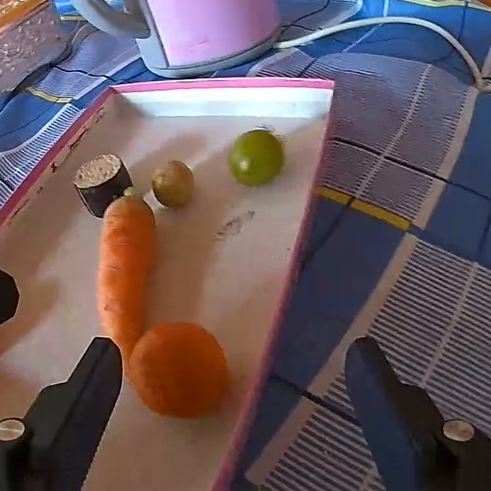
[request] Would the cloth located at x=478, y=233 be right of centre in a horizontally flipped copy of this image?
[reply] No.
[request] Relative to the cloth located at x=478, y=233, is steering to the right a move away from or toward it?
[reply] Toward.
